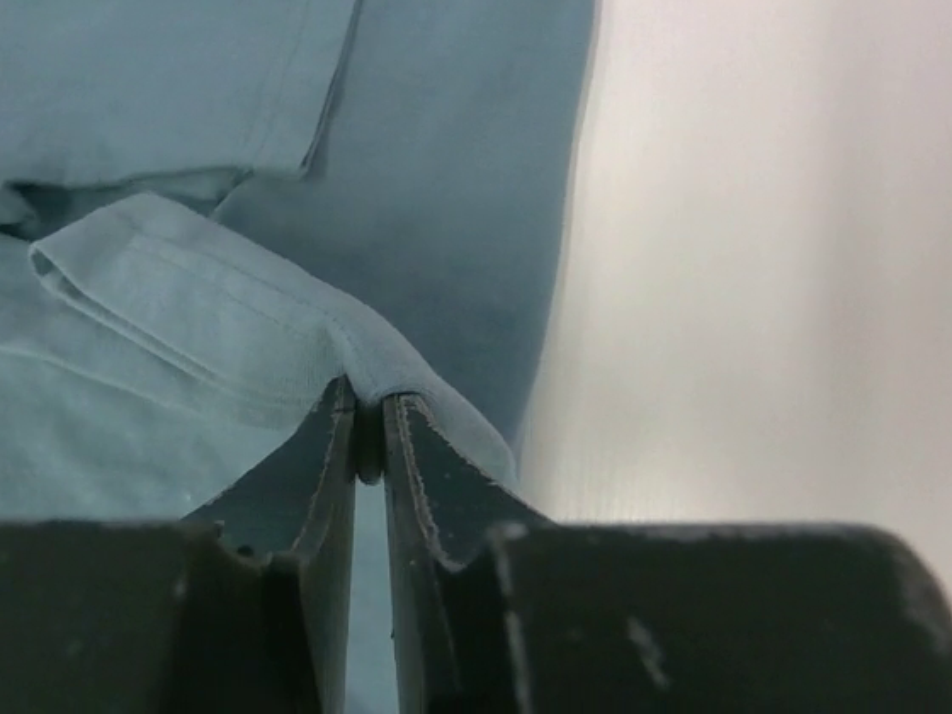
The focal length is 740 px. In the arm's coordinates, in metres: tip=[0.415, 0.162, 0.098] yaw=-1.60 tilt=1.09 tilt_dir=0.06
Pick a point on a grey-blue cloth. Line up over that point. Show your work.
Grey-blue cloth: pixel (187, 148)
Spot straight below the gripper: (421, 414)
Error right in the image ≈ -0.076 m
Error up in the image ≈ 0.090 m
Image right, in the arm's axes = (cos(yaw), sin(yaw)) = (cos(-1.60), sin(-1.60)) = (-0.029, -1.000)
Image up, in the arm's axes = (-sin(yaw), cos(yaw)) = (1.000, -0.029)
Move = error right × image right + error up × image up = -0.076 × (-0.029, -1.000) + 0.090 × (1.000, -0.029) = (0.092, 0.073) m
Target = tip + move = (0.415, 0.162) + (0.092, 0.073) = (0.507, 0.235) m
Length of the move = √(0.092² + 0.073²) = 0.117 m
Lined up before moving (within 0.02 m)? 0.117 ≥ 0.02, so no
